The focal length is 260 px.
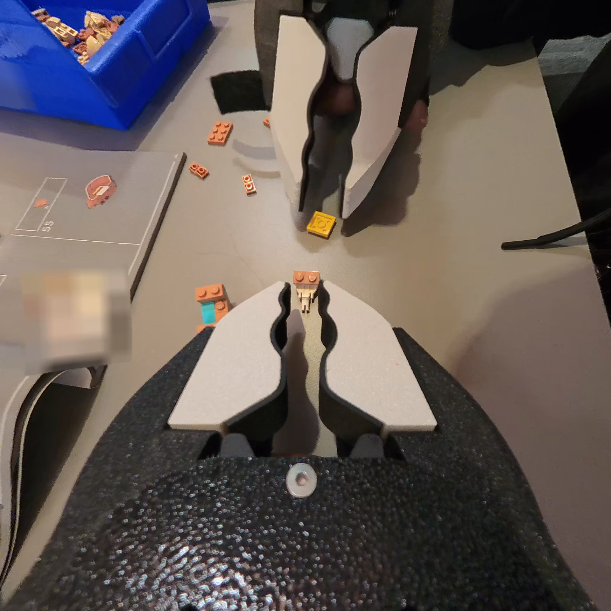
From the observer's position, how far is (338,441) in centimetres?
13.8

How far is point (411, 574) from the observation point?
39 mm

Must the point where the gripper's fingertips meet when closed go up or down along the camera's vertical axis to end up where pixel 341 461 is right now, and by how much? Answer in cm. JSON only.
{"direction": "down", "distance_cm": 4.2}

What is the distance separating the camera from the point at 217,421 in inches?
2.47

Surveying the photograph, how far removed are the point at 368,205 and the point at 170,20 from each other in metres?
0.25

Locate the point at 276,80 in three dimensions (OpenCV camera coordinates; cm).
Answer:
(-1.6, -12.4, 14.1)

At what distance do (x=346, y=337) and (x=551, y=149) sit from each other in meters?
0.23

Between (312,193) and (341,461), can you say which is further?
(312,193)

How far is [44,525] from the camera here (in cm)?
13.7

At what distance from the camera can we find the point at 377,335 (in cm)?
9.0

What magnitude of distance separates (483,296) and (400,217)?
0.07m

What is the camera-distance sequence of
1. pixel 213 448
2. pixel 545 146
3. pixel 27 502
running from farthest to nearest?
1. pixel 545 146
2. pixel 27 502
3. pixel 213 448

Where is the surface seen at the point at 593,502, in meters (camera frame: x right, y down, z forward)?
(0.134, 0.092, 0.119)

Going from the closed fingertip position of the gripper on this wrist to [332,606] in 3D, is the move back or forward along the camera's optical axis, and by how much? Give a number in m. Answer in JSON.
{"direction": "back", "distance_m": 0.107}

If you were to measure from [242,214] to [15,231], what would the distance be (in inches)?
7.39

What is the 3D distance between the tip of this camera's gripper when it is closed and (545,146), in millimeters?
215

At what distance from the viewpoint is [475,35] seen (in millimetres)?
222

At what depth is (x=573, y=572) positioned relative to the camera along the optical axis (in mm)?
112

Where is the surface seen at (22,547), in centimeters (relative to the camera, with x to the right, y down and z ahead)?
(-14.8, 12.7, 13.5)

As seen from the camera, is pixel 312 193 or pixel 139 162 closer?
pixel 312 193

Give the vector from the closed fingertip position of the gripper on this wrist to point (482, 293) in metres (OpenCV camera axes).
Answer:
(0.110, 0.004, 0.016)

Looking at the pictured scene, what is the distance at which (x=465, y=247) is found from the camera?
0.17 meters

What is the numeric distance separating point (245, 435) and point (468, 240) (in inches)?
7.10

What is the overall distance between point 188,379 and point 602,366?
205mm

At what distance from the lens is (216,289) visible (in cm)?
15.0

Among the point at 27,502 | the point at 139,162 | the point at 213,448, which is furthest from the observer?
the point at 139,162

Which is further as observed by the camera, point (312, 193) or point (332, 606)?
point (312, 193)
